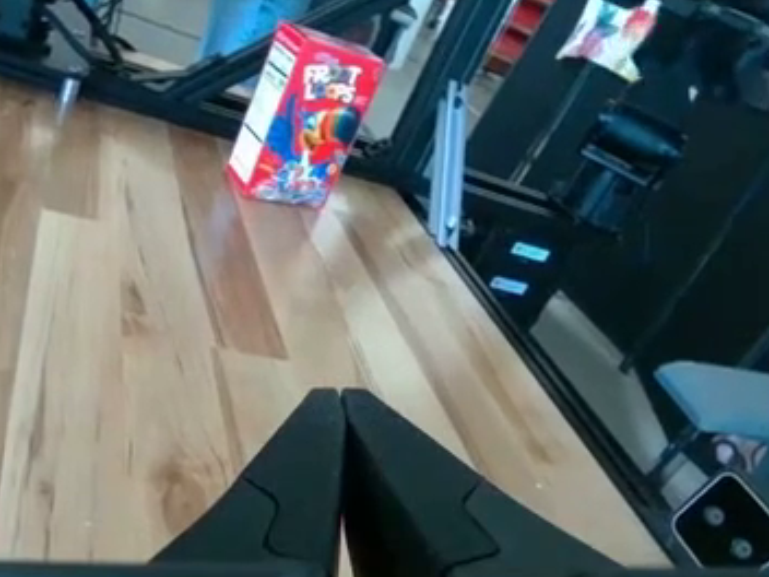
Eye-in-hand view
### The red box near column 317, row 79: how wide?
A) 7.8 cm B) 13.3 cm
A) 7.8 cm

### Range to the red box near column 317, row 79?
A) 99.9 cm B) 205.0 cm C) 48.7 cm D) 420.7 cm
C) 48.7 cm

